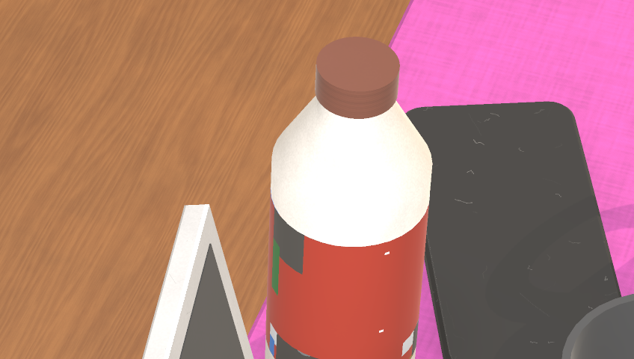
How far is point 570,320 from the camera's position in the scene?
1077 millimetres

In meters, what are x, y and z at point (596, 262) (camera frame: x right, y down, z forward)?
(0.115, 0.034, 1.101)

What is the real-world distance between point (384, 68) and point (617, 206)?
0.21 metres

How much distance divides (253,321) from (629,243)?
38.06 inches

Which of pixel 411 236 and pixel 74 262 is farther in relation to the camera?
pixel 74 262

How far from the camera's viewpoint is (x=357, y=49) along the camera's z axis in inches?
38.07

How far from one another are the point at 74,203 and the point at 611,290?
43.74 inches

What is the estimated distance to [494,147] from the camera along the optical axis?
1.15 m

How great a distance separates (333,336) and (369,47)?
11.8cm

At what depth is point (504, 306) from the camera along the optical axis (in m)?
1.08

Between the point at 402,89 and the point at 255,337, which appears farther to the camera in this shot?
the point at 402,89

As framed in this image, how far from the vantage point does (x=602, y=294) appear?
1088mm

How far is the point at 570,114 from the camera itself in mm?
1167

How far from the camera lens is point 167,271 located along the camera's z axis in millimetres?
807

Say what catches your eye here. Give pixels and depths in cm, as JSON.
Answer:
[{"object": "bottle", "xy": [348, 215], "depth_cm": 97.2}]

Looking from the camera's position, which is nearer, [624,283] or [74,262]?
[624,283]

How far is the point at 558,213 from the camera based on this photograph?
1121 millimetres

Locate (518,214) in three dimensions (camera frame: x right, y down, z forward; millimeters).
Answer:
(84, 14, 1120)
